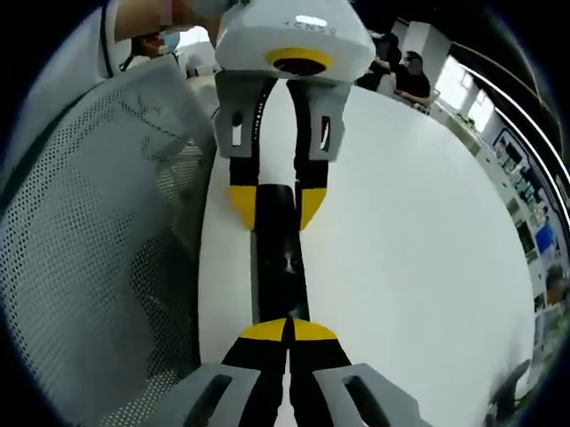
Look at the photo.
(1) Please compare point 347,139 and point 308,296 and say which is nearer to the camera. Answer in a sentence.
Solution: Depth-wise, of point 347,139 and point 308,296, the nearer is point 308,296.
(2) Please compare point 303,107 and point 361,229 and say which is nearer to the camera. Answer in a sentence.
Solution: Depth-wise, of point 303,107 and point 361,229, the nearer is point 303,107.
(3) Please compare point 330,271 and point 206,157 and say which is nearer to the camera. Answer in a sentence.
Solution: Depth-wise, of point 330,271 and point 206,157, the nearer is point 330,271.
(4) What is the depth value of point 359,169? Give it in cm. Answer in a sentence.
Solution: From the viewpoint of this photo, point 359,169 is 25 cm away.
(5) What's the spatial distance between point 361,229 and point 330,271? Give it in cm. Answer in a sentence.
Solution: In the real scene, point 361,229 and point 330,271 are separated by 6 cm, point to point.
